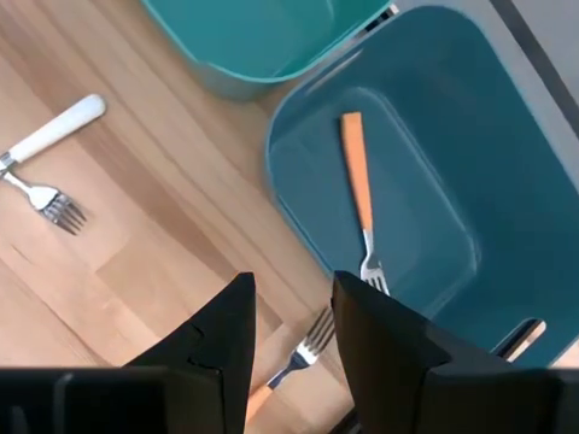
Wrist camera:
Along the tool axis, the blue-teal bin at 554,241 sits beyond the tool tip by 20.2cm.
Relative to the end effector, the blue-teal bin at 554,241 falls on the right.
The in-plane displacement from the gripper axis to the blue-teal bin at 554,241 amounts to 23.5cm right and 7.6cm down.
